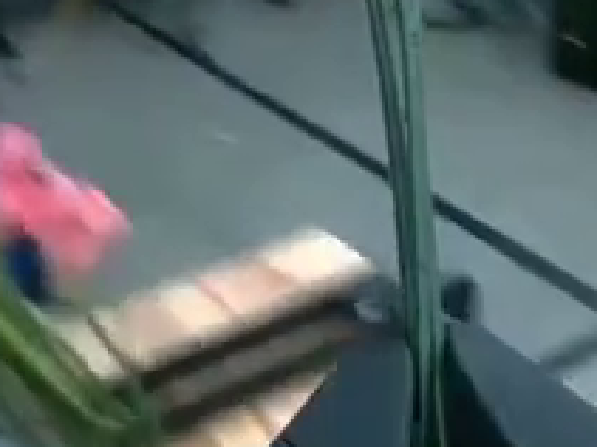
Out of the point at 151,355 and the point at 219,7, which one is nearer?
the point at 151,355

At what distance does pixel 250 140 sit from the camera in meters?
3.25

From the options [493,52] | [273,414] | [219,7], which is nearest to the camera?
[273,414]

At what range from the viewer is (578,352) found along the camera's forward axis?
2068 mm

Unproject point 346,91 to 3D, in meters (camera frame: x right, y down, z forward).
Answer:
(0.194, -0.513, 3.582)

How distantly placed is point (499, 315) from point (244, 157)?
1.21 m

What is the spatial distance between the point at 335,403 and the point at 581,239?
2550 millimetres

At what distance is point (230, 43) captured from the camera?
4.17m

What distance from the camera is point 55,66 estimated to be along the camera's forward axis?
410.8 cm

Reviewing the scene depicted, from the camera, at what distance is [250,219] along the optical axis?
2747 mm

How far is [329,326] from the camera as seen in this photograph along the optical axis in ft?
2.44

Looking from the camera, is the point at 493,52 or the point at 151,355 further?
the point at 493,52

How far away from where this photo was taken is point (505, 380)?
8.7 cm

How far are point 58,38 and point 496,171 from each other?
2.45m

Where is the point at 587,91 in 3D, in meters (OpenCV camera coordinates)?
(1.100, -0.500, 3.433)

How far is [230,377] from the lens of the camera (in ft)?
2.29

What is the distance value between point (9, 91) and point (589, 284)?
2.56 m
